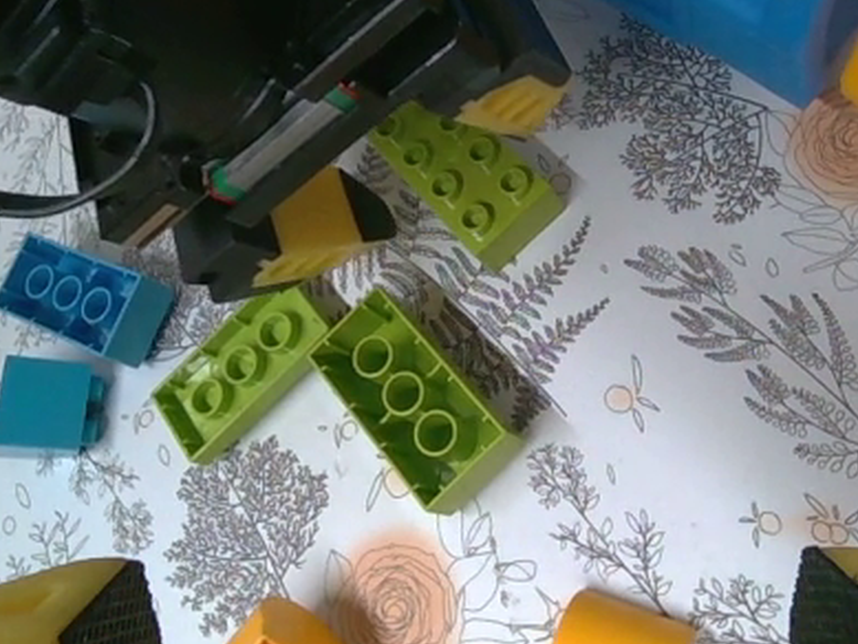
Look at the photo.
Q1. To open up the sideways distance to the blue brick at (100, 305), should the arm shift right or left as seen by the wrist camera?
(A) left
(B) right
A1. B

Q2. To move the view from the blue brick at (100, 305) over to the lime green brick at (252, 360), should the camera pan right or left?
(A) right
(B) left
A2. A

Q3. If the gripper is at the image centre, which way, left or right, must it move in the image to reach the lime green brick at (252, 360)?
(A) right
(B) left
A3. B

